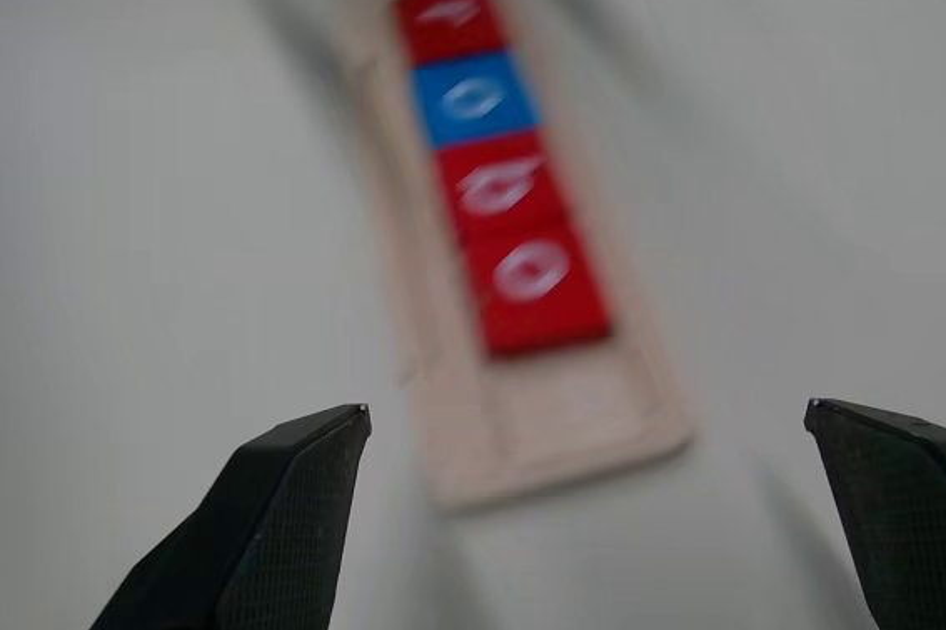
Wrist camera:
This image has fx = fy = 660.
- Can you tell how far the red block seen at (446,22) is from the camera? No need to be exact.
- About 20 centimetres.
- What width must the gripper clear to close on the blue block seen at (473,97)? No need to be exact.
- Around 3 centimetres, I'd say.
